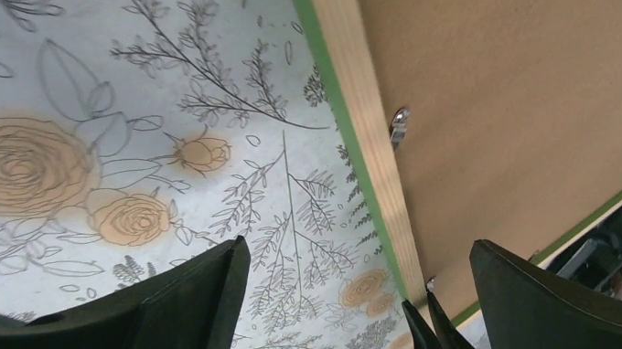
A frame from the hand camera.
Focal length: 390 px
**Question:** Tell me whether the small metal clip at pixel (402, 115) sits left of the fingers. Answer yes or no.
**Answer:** no

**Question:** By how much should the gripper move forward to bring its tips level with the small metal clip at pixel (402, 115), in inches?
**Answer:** 2.6 inches from the fingertips.

